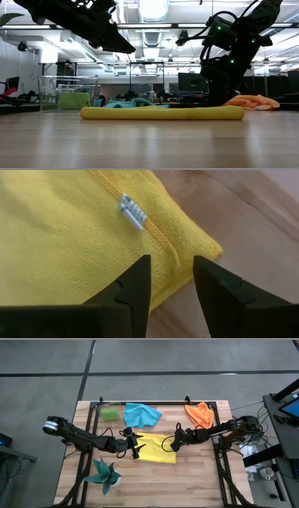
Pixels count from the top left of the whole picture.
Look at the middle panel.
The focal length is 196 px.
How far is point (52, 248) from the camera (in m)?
0.118
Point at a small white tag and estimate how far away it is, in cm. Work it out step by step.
Position in the image: (133, 212)
Opposite edges: (120, 197), (144, 225)
Span in the image = √((144 - 120)² + (225 - 197)²) = 37 px
Real span ≈ 2.2 cm
Depth = focal length × real span / span in the image = 196 × 2.2 / 37 = 11.7 cm
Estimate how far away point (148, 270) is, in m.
0.085
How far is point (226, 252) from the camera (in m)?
0.118
